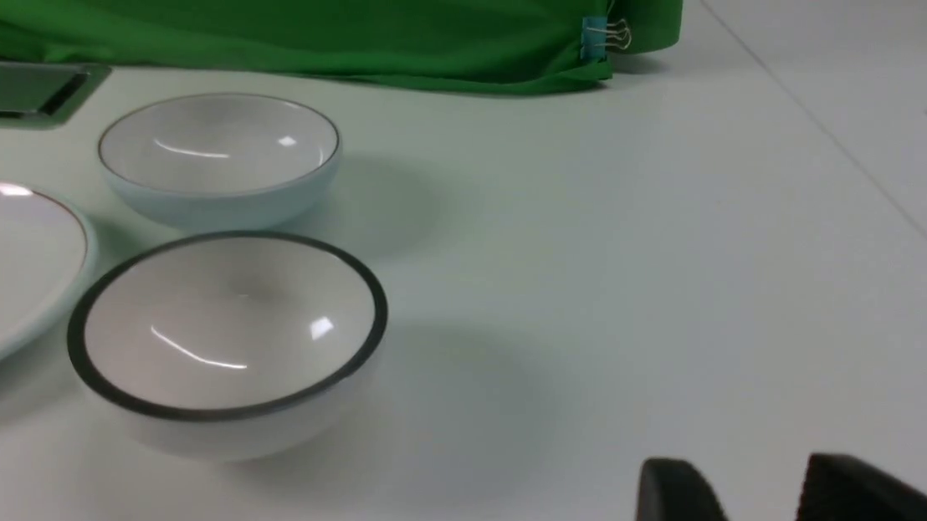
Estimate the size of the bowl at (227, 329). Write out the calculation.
True size ≈ 10.7 cm
Edge pixels: (68, 346), (378, 346)
Size in pixels = 378 - 68 = 310 px
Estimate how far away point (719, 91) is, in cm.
66.2
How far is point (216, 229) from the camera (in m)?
0.388
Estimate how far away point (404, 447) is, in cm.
31.1
